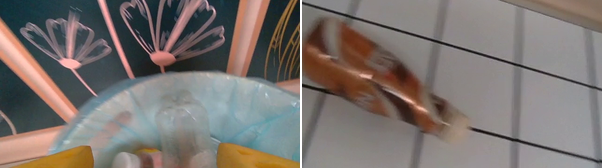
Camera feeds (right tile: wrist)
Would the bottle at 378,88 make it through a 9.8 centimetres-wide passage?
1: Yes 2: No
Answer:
1
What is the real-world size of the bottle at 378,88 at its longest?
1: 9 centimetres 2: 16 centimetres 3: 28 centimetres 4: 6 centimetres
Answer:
2
